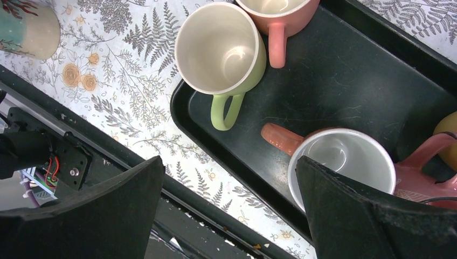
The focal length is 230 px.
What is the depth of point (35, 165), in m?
0.390
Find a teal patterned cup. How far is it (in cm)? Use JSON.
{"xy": [29, 21], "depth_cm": 34.6}
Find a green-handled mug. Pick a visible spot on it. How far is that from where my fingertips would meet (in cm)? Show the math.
Where the fingertips would meet: at (229, 160), depth: about 14.9 cm
Green-handled mug: at (219, 48), depth: about 28.6 cm
Ahead = object depth - fingertip depth = 28.6 - 14.9 = 13.7 cm
Right of the fingertips: about -1.3 cm
Down from the fingertips: about -12.0 cm
Distance = sqrt(ahead^2 + right^2 + down^2) = sqrt(13.7^2 + (-1.3)^2 + (-12.0)^2) = 18.3 cm
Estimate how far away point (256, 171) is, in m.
0.315
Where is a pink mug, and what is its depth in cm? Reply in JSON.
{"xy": [281, 17], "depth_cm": 19.3}
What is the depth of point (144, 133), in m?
0.361
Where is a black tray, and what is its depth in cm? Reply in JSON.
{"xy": [362, 80], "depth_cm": 26.9}
